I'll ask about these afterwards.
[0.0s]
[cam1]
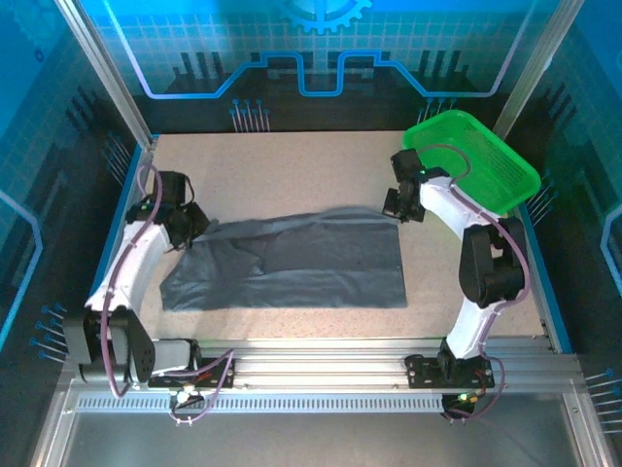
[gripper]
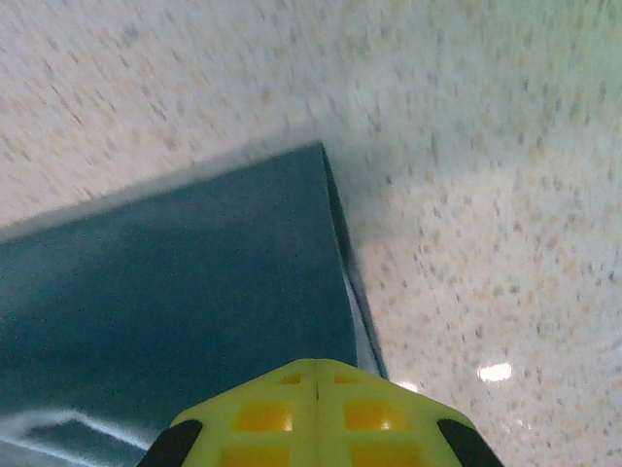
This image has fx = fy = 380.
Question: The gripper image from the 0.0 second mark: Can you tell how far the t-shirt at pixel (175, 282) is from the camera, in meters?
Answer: 0.159 metres.

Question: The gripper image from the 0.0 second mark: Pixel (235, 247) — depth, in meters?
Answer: 0.154 metres.

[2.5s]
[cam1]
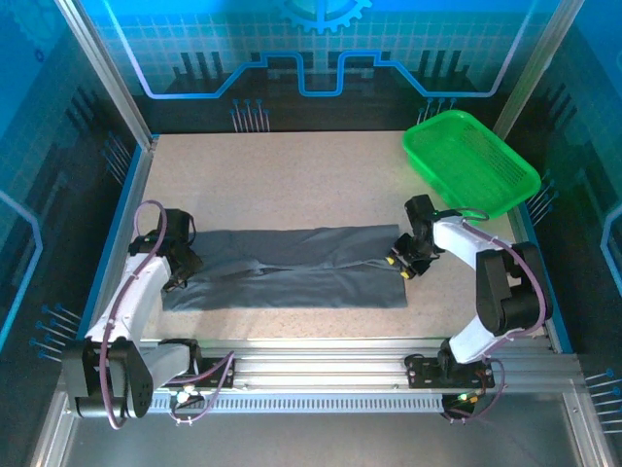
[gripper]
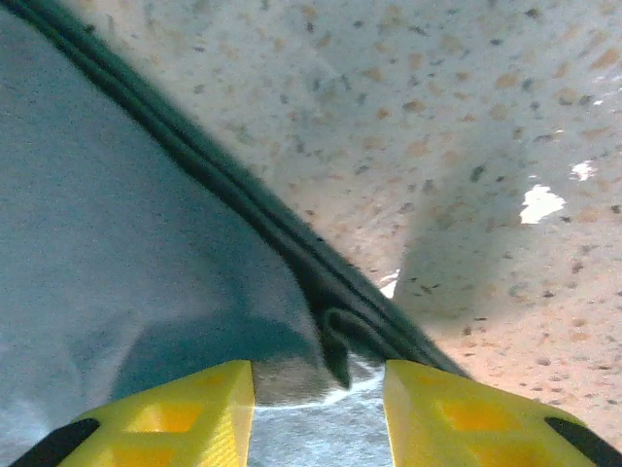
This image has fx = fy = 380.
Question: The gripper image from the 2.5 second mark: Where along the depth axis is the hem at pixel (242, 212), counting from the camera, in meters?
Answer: 0.090 metres.

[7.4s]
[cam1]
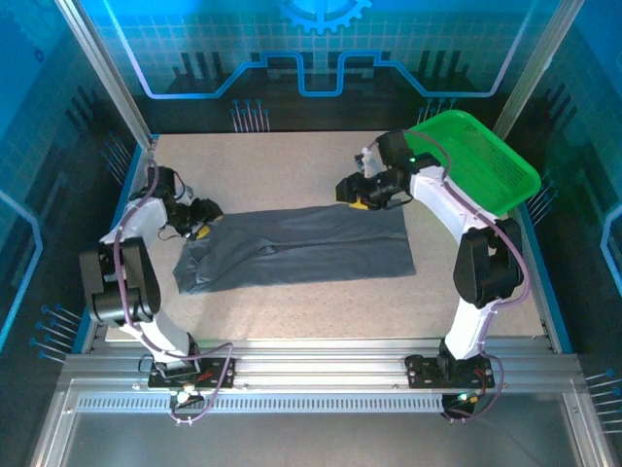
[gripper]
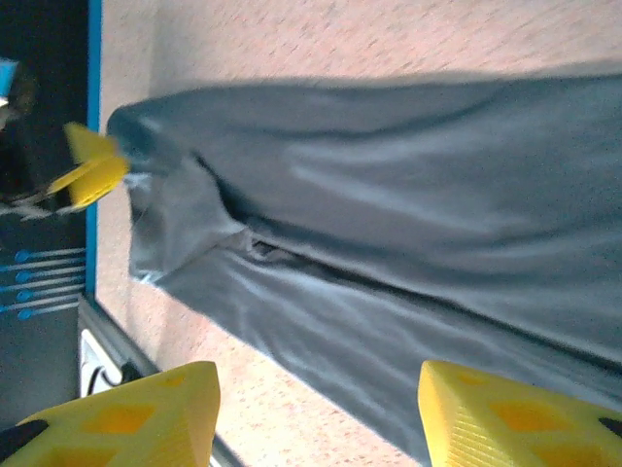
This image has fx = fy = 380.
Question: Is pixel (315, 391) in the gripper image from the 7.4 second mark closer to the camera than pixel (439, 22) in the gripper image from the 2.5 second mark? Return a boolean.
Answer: False

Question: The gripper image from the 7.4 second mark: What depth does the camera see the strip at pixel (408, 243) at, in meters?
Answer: 0.246 metres.

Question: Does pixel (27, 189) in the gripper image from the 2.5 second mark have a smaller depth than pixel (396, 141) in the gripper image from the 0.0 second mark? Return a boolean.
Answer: True

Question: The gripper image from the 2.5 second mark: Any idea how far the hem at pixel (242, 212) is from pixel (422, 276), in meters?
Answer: 0.045 metres.

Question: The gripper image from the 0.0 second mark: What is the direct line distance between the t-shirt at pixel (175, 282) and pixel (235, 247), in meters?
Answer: 0.031 metres.

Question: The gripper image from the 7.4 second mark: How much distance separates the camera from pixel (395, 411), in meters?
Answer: 0.266 metres.

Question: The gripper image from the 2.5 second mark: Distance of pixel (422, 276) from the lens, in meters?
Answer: 0.089 metres.

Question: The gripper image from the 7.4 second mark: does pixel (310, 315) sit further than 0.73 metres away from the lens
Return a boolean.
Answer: False

